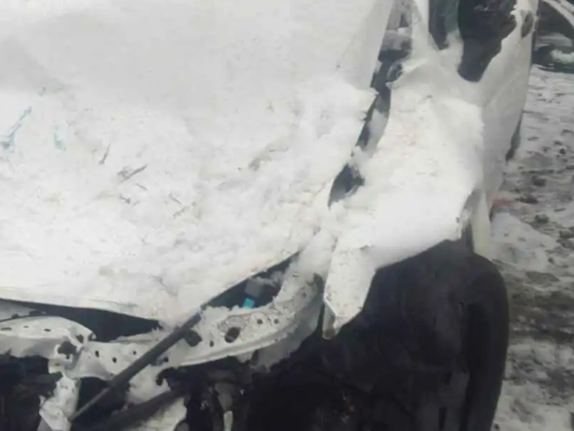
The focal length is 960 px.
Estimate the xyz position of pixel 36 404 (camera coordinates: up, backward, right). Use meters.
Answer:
(-0.35, -1.73, -0.46)

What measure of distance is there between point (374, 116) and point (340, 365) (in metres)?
0.64

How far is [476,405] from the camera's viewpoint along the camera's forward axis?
2490 millimetres

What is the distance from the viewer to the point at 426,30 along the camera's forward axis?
105 inches

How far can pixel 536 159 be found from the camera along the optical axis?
521 cm

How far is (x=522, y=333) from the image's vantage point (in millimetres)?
3582

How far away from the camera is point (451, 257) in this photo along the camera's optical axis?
2.18 metres

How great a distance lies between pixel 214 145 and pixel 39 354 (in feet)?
2.25

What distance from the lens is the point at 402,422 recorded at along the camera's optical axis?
221 cm

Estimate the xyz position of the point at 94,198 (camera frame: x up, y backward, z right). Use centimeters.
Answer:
(4, -201, -41)

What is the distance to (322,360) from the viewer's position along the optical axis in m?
1.99

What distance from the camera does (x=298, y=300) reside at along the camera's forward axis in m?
1.82

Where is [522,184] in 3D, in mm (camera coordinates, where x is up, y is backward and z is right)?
(153, -4883, 1133)

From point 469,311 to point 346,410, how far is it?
43 cm

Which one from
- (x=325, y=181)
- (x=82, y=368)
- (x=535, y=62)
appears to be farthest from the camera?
(x=535, y=62)

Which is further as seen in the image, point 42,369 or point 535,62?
point 535,62

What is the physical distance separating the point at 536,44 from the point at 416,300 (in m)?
4.80

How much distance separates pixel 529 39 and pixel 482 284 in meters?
2.07

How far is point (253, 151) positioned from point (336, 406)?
0.59 meters

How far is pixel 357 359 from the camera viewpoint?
201 centimetres

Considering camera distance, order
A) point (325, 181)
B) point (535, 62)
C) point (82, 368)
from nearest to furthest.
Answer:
point (82, 368) < point (325, 181) < point (535, 62)

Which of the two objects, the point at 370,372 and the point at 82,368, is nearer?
the point at 82,368
